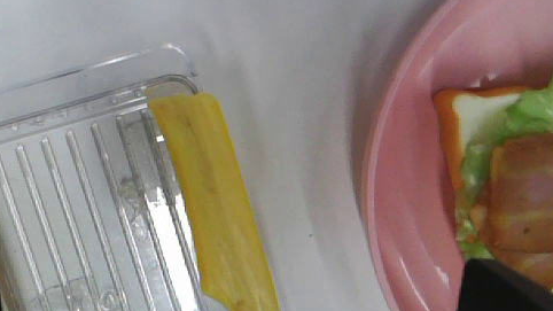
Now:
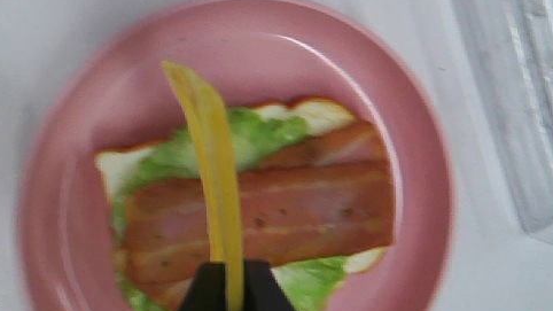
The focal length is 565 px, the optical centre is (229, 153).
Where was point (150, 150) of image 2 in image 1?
[515, 98]
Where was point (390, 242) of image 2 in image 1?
out of view
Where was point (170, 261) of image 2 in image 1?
[532, 228]
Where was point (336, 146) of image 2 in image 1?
out of view
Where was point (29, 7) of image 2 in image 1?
out of view
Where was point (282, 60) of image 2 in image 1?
out of view
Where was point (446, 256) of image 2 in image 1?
out of view
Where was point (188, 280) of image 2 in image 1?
[548, 253]
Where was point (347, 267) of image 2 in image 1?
out of view
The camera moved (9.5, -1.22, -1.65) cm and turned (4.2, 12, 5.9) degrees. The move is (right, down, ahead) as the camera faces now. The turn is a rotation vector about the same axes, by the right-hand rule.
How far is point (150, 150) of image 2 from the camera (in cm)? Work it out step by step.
In image 1: (515, 98)
Lens distortion: small
Without the rotation = (515, 98) rotated by (-4.2, -12, -5.9) degrees = (373, 121)
Disparity in x = 373 - 150 = 223 px
Pixels from centre = 373 - 229 = 144 px
Depth = (focal length * move right - pixels from centre * move ahead) / disparity = (565 * 9.5 - 144 * (-1.65)) / 223 = (5367.5 - (-237.6)) / 223 = 5605.1 / 223 = 25.1 cm
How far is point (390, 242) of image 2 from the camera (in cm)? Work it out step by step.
In image 1: out of view, so can't triangulate
Estimated depth ~ 27.1 cm
